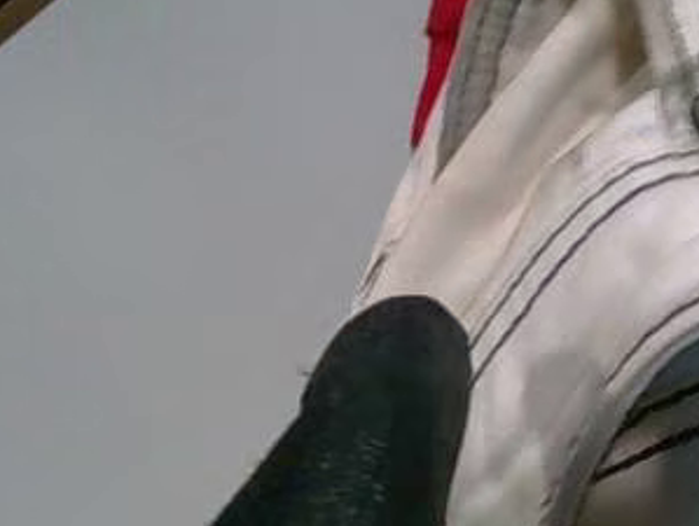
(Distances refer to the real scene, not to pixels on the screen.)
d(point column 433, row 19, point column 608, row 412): 212 millimetres
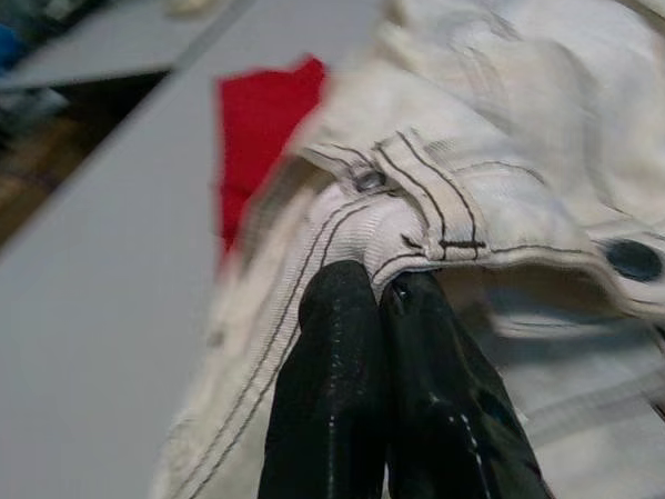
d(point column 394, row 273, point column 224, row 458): 68 millimetres
